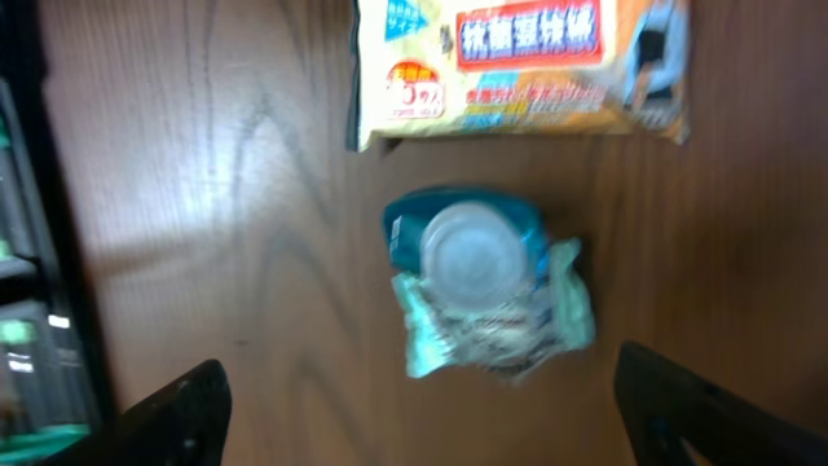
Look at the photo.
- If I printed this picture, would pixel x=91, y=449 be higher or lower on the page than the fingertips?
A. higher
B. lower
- B.
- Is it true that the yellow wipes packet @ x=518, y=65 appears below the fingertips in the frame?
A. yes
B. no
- B.
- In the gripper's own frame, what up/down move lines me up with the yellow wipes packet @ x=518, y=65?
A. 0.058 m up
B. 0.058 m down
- A.
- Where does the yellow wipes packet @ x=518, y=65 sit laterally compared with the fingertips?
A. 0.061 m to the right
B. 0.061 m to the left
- A.
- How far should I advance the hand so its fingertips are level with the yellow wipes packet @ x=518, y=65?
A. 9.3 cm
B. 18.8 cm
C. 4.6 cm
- B.
